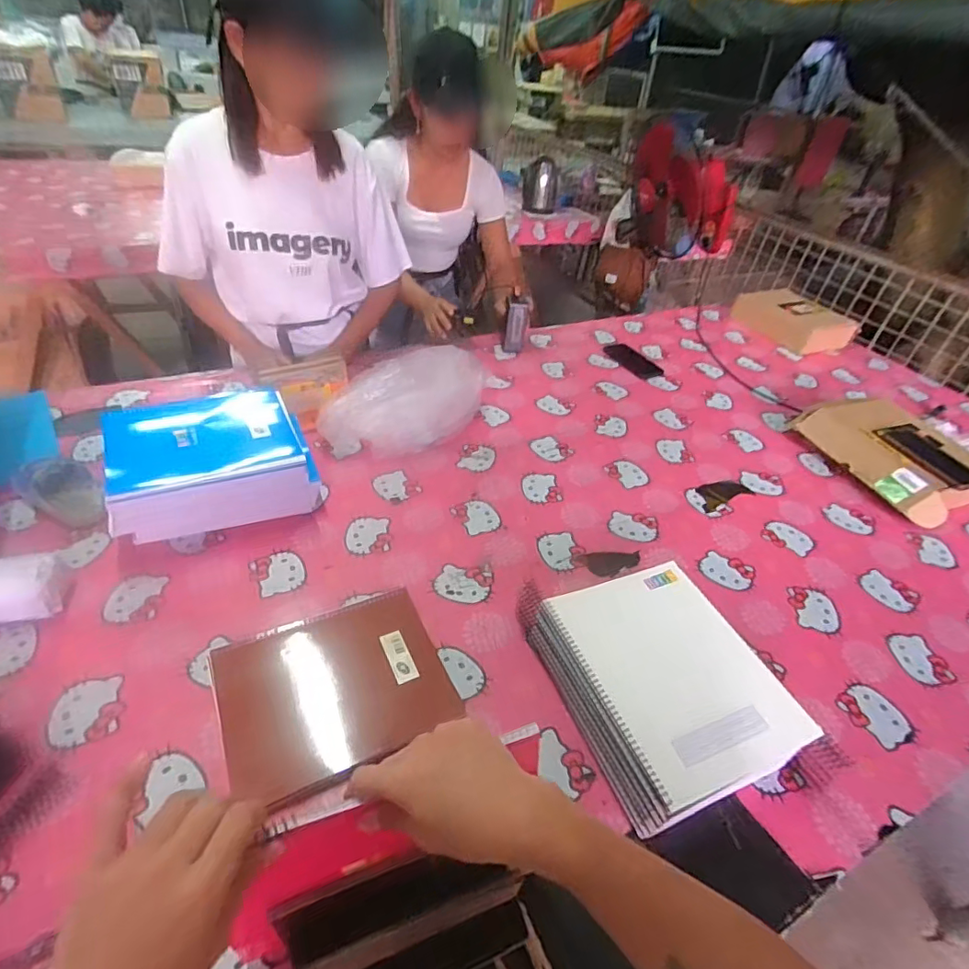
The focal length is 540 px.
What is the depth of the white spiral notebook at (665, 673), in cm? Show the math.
Endpoints: (623, 577), (752, 783)
Real span ≈ 27.9 cm
Apparent span = √((752 - 623)² + (783 - 577)²) = 243 px
Depth = focal length × real span / apparent span = 540 × 27.9 / 243 = 62.0 cm
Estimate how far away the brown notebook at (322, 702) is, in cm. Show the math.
Endpoints: (222, 746), (446, 670)
Real span ≈ 28.4 cm
Apparent span = √((446 - 222)² + (746 - 670)²) = 237 px
Depth = focal length × real span / apparent span = 540 × 28.4 / 237 = 64.7 cm
